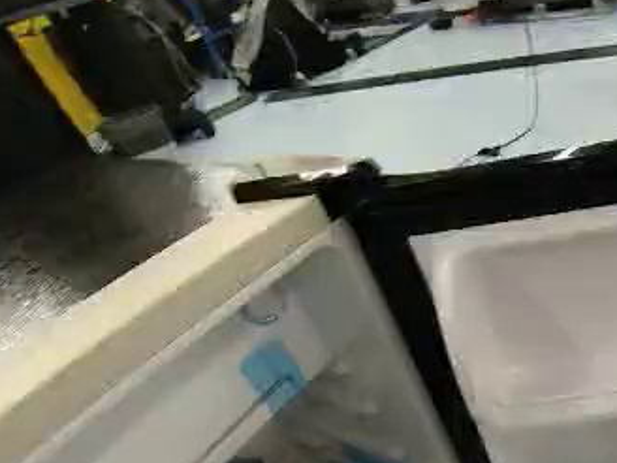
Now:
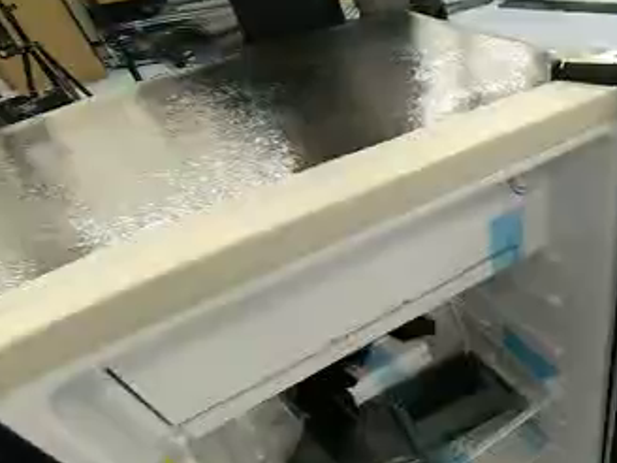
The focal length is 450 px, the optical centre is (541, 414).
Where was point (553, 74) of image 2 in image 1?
[237, 198]
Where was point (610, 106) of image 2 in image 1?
[311, 217]
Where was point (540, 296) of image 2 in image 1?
[354, 407]
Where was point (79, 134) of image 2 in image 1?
out of view
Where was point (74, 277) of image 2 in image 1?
out of view
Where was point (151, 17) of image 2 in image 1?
out of view
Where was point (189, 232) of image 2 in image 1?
out of view
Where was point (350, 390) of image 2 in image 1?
out of view
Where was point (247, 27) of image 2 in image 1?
out of view
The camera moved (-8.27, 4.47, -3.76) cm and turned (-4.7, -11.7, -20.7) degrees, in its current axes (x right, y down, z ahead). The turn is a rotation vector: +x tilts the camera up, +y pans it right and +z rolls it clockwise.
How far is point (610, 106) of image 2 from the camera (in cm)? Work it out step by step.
In image 1: (311, 217)
Lens distortion: small
Corrected for the turn = (311, 217) rotated by (4.7, 11.7, 20.7) degrees = (495, 134)
Shift in x = 495 - 610 = -115 px
Pixels from centre = 495 - 541 = -46 px
Depth = (focal length × move right - pixels from centre × move ahead) / shift = (450 × (-8.27) - (-46) × (-3.76)) / (-115) = (-3721.5 - 172.96) / (-115) = -3894.46 / (-115) = 33.9 cm
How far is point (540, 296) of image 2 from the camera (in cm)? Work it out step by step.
In image 1: (354, 407)
Lens distortion: small
Corrected for the turn = (354, 407) rotated by (4.7, 11.7, 20.7) degrees = (472, 325)
Shift in x = 472 - 540 = -68 px
Pixels from centre = 472 - 541 = -69 px
Depth = (focal length × move right - pixels from centre × move ahead) / shift = (450 × (-8.27) - (-69) × (-3.76)) / (-68) = (-3721.5 - 259.44) / (-68) = -3980.94 / (-68) = 58.5 cm
